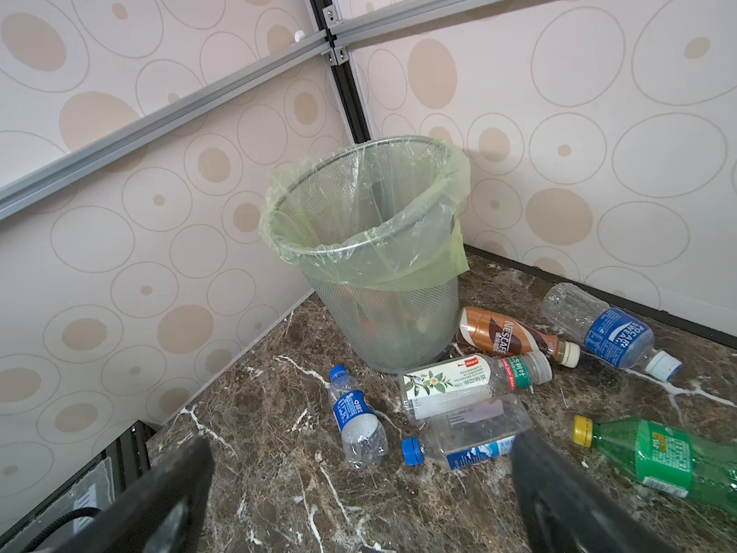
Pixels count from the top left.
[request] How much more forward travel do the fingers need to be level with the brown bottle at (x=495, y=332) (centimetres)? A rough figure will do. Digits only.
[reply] 31
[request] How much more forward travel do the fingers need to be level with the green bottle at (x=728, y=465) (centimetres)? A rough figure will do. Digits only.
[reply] 12
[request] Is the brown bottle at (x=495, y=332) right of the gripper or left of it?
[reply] right
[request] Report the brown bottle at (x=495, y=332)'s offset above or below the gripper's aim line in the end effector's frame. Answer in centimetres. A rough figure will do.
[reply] down by 19
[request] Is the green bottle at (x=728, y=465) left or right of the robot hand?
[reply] right
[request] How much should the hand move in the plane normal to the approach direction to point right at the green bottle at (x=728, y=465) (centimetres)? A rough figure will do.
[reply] right by 35 / down by 19
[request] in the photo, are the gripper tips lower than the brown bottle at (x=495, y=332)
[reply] yes
